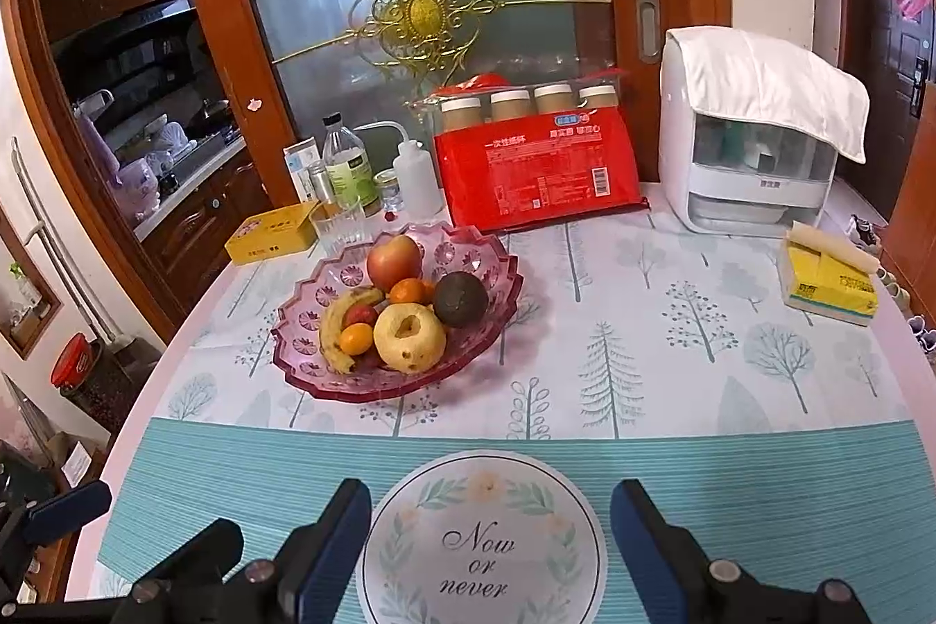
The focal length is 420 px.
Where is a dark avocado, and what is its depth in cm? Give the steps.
Pixel: (460, 301)
Opposite edges: (454, 326), (467, 272)
Span in pixels = √((467 - 454)² + (326 - 272)²) = 56 px
Real span ≈ 5.6 cm
Distance = focal length × real span / span in pixels = 420 × 5.6 / 56 = 42.0 cm
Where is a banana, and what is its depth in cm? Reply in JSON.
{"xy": [340, 363], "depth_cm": 41.9}
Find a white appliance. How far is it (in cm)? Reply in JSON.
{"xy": [760, 116], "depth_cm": 35.7}
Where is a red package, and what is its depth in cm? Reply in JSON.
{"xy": [521, 172], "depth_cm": 52.8}
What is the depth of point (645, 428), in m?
0.369
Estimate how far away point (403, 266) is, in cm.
46.6
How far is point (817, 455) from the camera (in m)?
0.313
